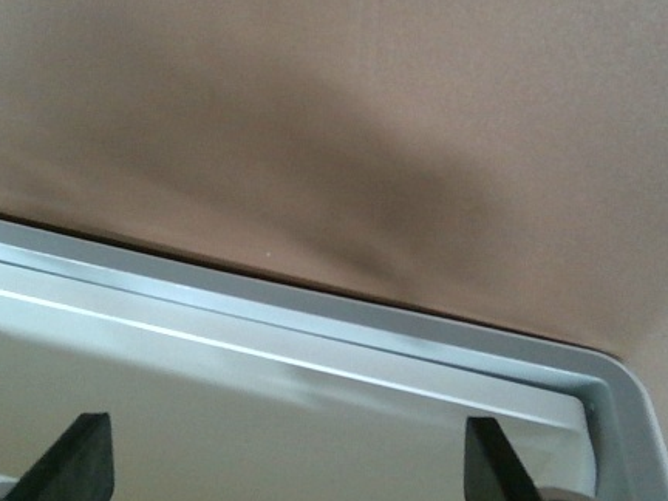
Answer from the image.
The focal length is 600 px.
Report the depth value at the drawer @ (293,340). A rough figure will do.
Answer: 192 mm.
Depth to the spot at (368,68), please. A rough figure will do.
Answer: 150 mm.
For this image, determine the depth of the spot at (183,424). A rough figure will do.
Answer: 226 mm.
